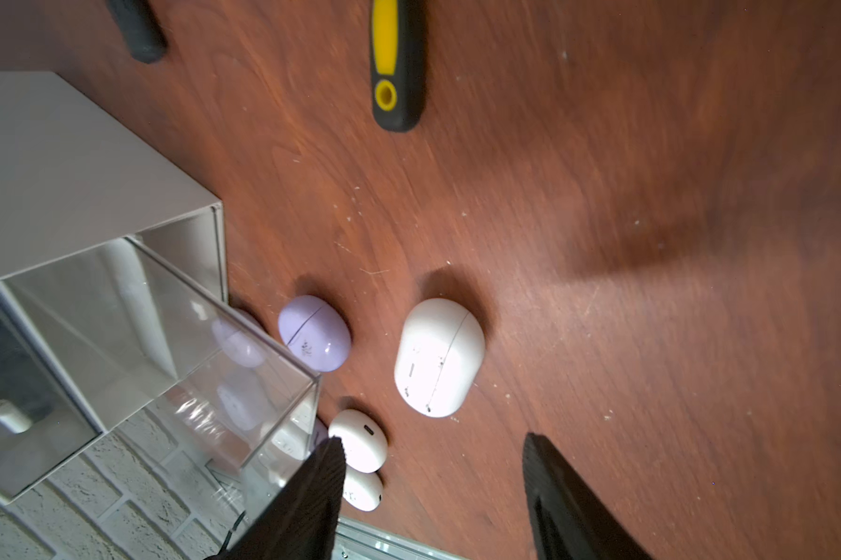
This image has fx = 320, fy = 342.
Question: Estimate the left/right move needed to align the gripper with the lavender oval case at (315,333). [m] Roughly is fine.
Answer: left: 0.07m

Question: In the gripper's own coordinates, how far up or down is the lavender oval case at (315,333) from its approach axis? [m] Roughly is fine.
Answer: down: 0.02m

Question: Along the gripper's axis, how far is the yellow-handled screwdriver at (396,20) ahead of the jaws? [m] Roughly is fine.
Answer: 0.05m

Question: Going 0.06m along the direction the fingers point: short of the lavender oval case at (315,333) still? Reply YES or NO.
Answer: YES

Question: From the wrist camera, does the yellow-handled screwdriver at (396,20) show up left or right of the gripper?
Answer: left

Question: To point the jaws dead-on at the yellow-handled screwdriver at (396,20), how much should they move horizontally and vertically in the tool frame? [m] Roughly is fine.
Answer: left: 0.01m, up: 0.11m

